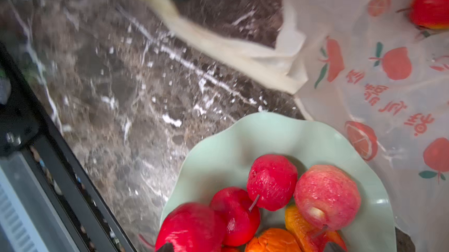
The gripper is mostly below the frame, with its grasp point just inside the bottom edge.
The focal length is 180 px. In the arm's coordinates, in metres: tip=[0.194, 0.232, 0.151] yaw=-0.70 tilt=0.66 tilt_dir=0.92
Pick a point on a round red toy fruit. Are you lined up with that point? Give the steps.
Round red toy fruit: at (326, 193)
Going straight down, the gripper lands at: (252, 220)
Error right in the image ≈ 0.066 m
Error up in the image ≈ 0.027 m
Image right, in the arm's axes = (cos(yaw), sin(yaw)) = (cos(-0.70), sin(-0.70)) = (0.765, -0.644)
Image up, in the arm's axes = (-sin(yaw), cos(yaw)) = (0.644, 0.765)
Move = error right · image right + error up · image up = 0.066 · (0.765, -0.644) + 0.027 · (0.644, 0.765) = (0.068, -0.022) m
New position = tip + move = (0.194, 0.232) + (0.068, -0.022) = (0.262, 0.210) m
Distance to move = √(0.068² + (-0.022)²) = 0.071 m
Lined up (within 0.02 m)? 0.071 ≥ 0.02, so no
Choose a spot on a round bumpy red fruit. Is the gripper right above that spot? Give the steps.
Round bumpy red fruit: at (230, 202)
Going straight down, the gripper lands at: (252, 220)
Error right in the image ≈ -0.023 m
Error up in the image ≈ 0.016 m
Image right, in the arm's axes = (cos(yaw), sin(yaw)) = (cos(-0.70), sin(-0.70)) = (0.765, -0.644)
Image up, in the arm's axes = (-sin(yaw), cos(yaw)) = (0.644, 0.765)
Move = error right · image right + error up · image up = -0.023 · (0.765, -0.644) + 0.016 · (0.644, 0.765) = (-0.007, 0.027) m
New position = tip + move = (0.194, 0.232) + (-0.007, 0.027) = (0.187, 0.259) m
Distance to move = √((-0.007)² + 0.027²) = 0.028 m
Lined up (within 0.02 m)? 0.028 ≥ 0.02, so no
